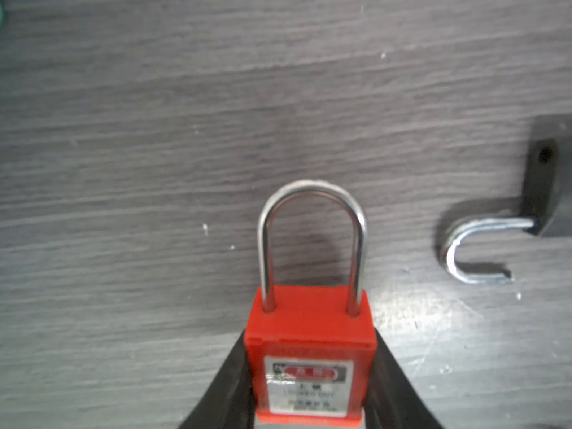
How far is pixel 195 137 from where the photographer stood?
0.092 meters

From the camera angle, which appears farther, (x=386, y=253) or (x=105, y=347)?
(x=105, y=347)

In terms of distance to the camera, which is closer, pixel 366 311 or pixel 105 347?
pixel 366 311

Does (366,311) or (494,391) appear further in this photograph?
(494,391)

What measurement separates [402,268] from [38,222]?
146 millimetres

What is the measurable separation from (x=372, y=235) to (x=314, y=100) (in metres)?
0.052

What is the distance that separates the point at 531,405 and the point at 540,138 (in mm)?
112

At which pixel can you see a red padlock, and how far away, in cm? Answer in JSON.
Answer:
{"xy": [310, 336], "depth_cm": 7.2}

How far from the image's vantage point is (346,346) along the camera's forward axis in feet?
0.232

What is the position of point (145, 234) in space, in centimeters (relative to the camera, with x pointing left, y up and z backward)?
(5.5, -0.7, -10.2)

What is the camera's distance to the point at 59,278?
11.0 cm

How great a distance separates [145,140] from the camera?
3.69 inches

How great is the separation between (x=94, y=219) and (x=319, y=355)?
97 mm

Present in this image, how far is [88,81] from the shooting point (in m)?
0.091

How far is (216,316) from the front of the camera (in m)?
0.107

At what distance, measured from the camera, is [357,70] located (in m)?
0.081

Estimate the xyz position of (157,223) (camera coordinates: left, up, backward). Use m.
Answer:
(0.050, -0.003, -0.101)

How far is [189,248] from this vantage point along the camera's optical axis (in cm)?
10.1
